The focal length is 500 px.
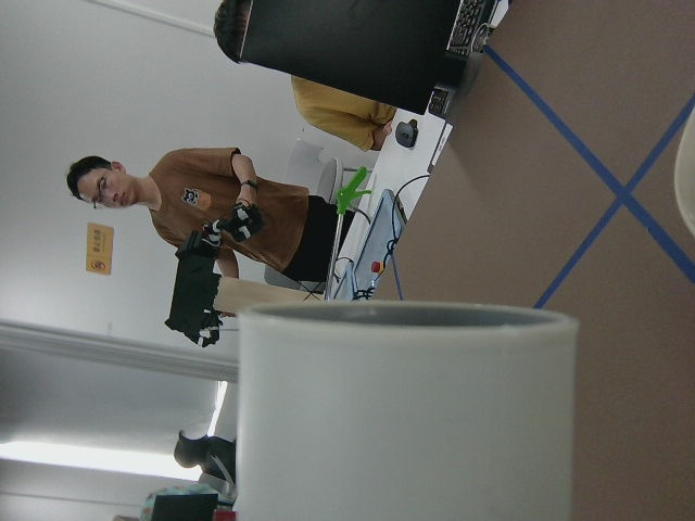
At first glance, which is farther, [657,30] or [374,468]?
[657,30]

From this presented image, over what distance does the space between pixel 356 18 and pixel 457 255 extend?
0.402 m

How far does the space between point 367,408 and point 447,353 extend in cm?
2.1

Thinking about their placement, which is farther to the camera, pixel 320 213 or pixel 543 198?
pixel 320 213

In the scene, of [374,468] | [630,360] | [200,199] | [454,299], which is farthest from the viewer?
[200,199]

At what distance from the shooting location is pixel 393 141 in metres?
1.489

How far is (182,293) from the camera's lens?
70.94 inches

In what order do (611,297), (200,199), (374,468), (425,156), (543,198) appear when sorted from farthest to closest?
(200,199)
(425,156)
(543,198)
(611,297)
(374,468)

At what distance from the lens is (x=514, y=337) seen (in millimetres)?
124

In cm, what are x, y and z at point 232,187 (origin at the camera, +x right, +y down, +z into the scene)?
(-50.2, -31.0, 217.3)

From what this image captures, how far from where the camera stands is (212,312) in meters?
1.878

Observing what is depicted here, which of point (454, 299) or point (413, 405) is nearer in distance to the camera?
point (413, 405)

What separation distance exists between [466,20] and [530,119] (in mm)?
540

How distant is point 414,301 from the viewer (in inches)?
32.23

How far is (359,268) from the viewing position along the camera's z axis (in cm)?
144.5

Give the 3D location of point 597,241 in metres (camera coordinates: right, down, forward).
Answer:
(0.221, -0.015, 0.446)

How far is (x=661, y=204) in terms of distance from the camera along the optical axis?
0.387 m

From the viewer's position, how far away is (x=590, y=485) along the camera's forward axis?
1.304 ft

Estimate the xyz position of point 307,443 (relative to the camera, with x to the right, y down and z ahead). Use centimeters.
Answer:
(-0.9, 4.1, 11.2)

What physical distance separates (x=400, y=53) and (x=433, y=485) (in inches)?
31.82

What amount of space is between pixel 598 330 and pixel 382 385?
1.234 ft

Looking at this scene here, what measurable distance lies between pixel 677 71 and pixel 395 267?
0.589 metres

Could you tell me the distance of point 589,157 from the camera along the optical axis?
48.0 centimetres
